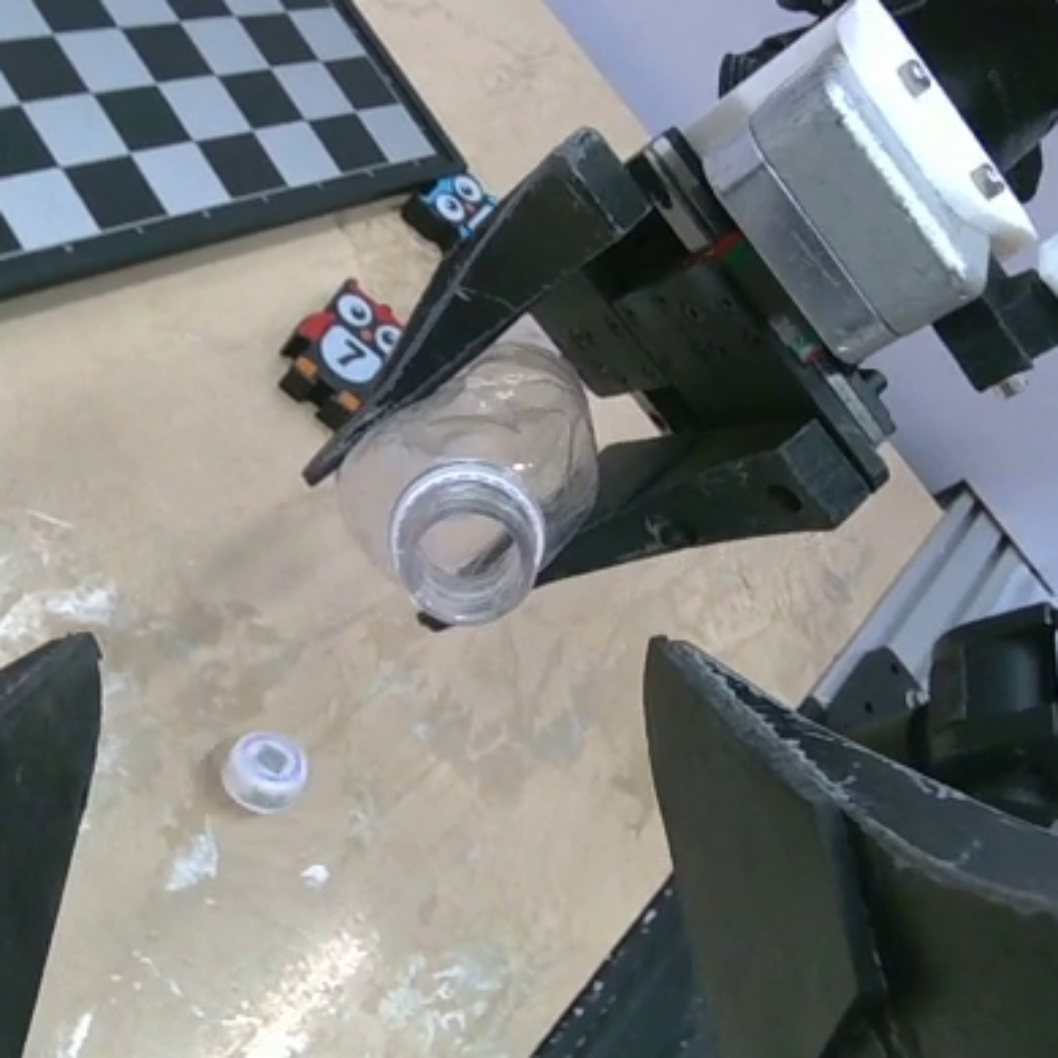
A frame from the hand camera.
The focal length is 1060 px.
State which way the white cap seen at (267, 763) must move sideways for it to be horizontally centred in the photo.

Right.

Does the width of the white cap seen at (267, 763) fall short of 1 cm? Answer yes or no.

No.

